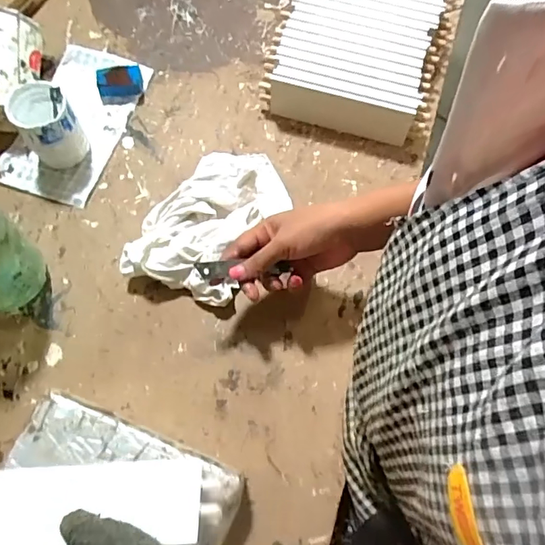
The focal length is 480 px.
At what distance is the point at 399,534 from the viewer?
0.439m

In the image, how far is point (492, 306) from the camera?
0.232 meters

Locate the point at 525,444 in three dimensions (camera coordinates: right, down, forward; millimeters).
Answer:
(107, 73, 201)

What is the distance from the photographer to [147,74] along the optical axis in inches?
26.48

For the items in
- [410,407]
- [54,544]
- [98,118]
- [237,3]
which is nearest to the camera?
[410,407]

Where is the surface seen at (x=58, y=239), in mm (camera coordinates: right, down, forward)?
(-258, -40, 575)

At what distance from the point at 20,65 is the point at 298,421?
0.547 metres

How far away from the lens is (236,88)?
659mm

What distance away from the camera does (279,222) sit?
462 mm

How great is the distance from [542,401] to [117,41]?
2.371ft

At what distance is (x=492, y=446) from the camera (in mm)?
214

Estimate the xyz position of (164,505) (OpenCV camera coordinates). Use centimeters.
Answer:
(-8.5, 18.5, 37.8)

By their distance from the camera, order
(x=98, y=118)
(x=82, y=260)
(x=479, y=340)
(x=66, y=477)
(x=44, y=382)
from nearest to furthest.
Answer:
(x=479, y=340) → (x=66, y=477) → (x=44, y=382) → (x=82, y=260) → (x=98, y=118)

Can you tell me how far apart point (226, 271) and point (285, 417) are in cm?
16.6

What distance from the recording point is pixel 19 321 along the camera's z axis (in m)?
0.533

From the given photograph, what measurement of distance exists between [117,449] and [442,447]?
0.295 metres

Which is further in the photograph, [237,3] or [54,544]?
[237,3]

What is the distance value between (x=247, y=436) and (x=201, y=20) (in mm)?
586

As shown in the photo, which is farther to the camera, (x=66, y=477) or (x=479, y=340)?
(x=66, y=477)

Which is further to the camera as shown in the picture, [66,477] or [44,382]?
[44,382]

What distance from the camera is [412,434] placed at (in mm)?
309

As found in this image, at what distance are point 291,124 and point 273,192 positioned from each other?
13.8cm

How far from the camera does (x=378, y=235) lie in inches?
17.47
